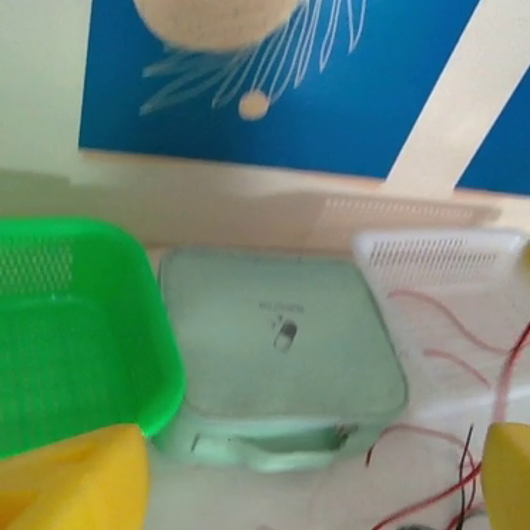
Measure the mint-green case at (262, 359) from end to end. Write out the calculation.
True span ≈ 23.2 cm
Edge pixels: (183, 358), (400, 363)
Span in pixels = √((400 − 183)² + (363 − 358)²) = 217 px
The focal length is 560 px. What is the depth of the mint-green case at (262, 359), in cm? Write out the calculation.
Distance from the camera = focal length × true span / span in pixels = 560 × 23.2 / 217 = 59.9 cm
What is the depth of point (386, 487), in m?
0.60
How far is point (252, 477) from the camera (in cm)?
55.6
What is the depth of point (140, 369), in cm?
54.2
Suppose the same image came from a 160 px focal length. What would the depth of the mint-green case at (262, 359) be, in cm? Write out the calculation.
Distance from the camera = focal length × true span / span in pixels = 160 × 23.2 / 217 = 17.1 cm
